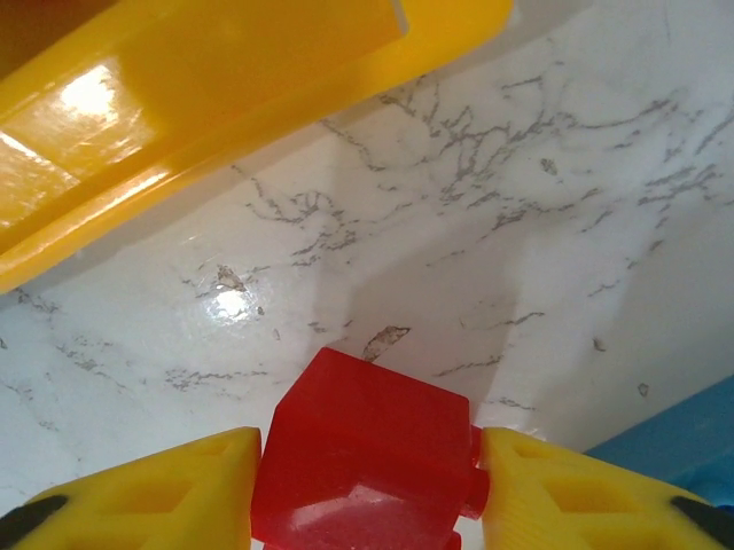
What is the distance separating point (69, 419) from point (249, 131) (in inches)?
4.54

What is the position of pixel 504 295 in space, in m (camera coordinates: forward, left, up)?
(0.102, -0.031, -0.004)

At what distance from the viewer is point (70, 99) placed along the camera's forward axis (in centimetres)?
6.6

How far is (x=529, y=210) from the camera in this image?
3.83 inches

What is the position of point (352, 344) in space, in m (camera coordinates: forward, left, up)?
(0.112, 0.003, -0.016)

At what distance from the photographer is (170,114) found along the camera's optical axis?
71mm

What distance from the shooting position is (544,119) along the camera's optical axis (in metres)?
0.093

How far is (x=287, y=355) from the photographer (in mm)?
116

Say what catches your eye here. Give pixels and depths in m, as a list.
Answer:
- blue brick [688,441]: 0.090 m
- red brick [365,487]: 0.081 m
- yellow bin [172,92]: 0.068 m

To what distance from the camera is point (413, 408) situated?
0.096 m

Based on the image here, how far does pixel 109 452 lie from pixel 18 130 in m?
0.104

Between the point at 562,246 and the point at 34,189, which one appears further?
the point at 562,246

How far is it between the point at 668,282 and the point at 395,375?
2.48 inches

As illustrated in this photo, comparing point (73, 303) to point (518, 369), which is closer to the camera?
point (518, 369)

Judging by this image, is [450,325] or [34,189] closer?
[34,189]

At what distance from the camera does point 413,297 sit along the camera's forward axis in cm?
10.6

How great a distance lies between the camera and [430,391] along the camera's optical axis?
105 millimetres

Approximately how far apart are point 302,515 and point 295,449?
0.013 metres
